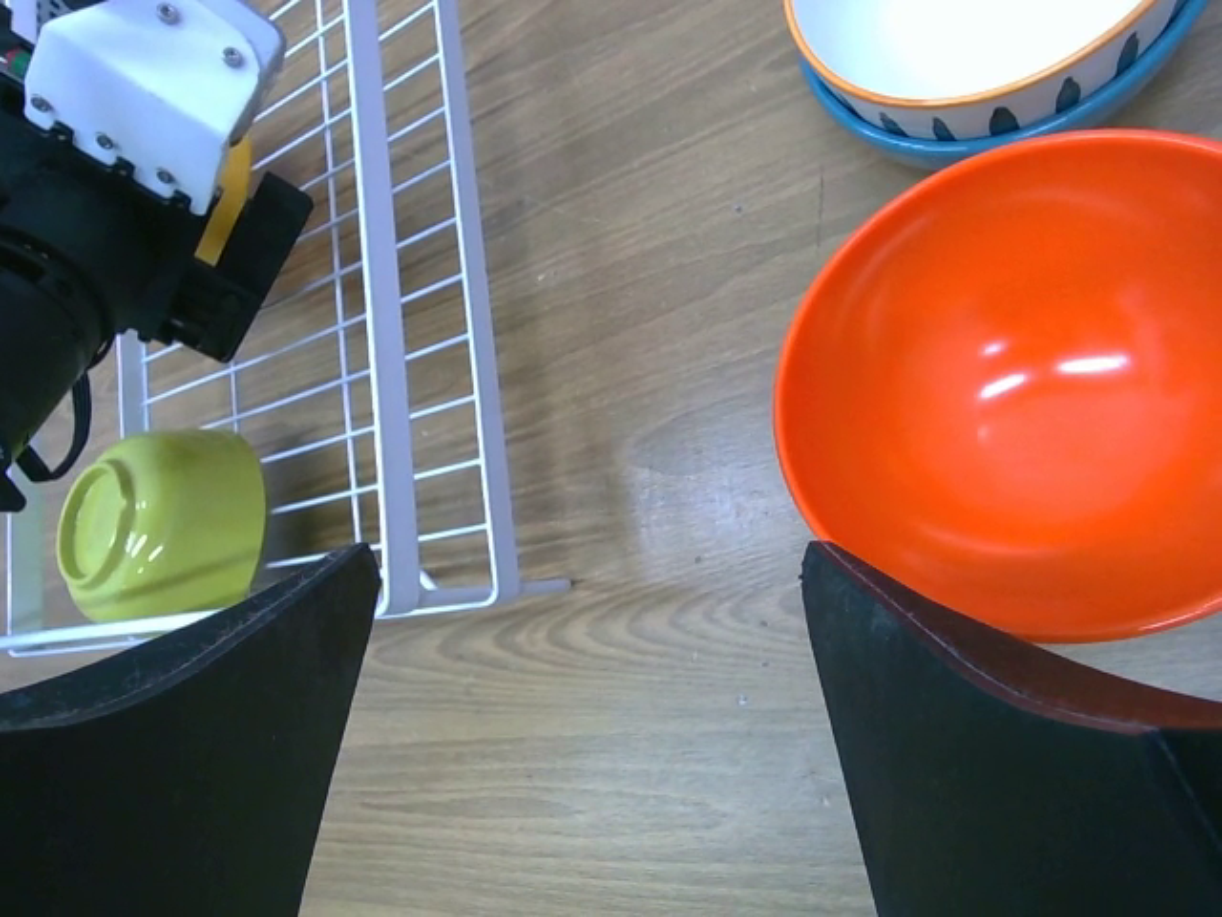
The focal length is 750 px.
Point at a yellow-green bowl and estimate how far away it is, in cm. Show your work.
Location: (163, 520)
Edge pixels: (58, 537), (265, 509)
Apparent size = √((265 - 58)² + (537 - 509)²) = 209 px
Physical size ≈ 10.0 cm
Depth = focal length × physical size / apparent size = 750 × 10.0 / 209 = 35.9 cm
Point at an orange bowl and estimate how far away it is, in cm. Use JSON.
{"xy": [999, 381], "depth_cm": 19.7}
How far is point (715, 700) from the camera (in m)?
0.291
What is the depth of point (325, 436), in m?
0.415
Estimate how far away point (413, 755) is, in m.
0.366
